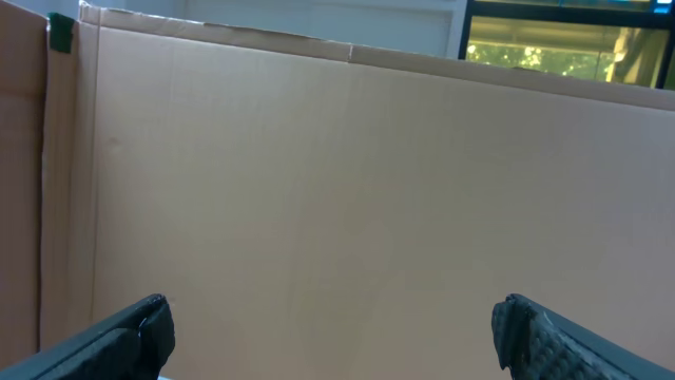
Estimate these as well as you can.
Operator: Can you tell how far the spot at pixel column 100, row 365 is from the camera in meters? Use a full sentence.
Robot: Looking through the camera, the spot at pixel column 100, row 365 is about 0.069 m away.
Operator: What is the distance between the spot at pixel column 88, row 157 and the spot at pixel column 100, row 365, measured point to point in meters? Use a full sentence.
Robot: As the crow flies, the spot at pixel column 88, row 157 to the spot at pixel column 100, row 365 is 0.751 m.
Operator: How far is the spot at pixel column 85, row 202 from me, looking through this camera in meters? Use a full sentence.
Robot: Along the camera's viewing axis, the spot at pixel column 85, row 202 is 0.676 m out.
Operator: How far does the spot at pixel column 118, row 61 lie from the point of view of this shot in meters? Use a full sentence.
Robot: The camera is separated from the spot at pixel column 118, row 61 by 0.648 m.
Operator: What's the depth of the spot at pixel column 88, row 157 in this frame in meters? Use a full sentence.
Robot: From where the picture was taken, the spot at pixel column 88, row 157 is about 0.666 m away.
